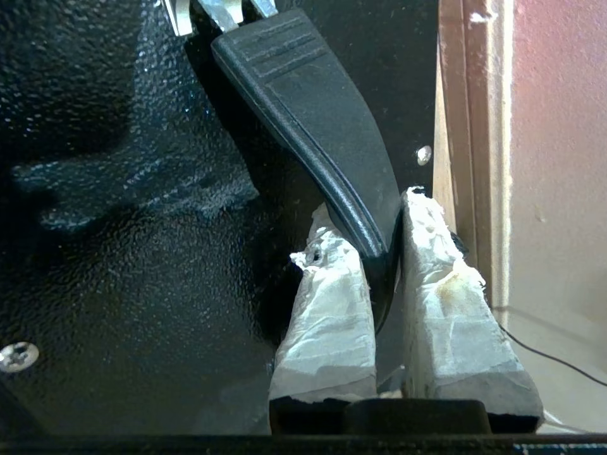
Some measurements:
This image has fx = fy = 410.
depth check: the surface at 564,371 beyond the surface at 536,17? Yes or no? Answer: Yes
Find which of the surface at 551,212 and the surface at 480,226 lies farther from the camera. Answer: surface at 480,226
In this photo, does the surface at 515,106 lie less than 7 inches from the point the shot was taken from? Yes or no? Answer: No
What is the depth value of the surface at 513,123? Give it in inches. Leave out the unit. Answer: 15.2
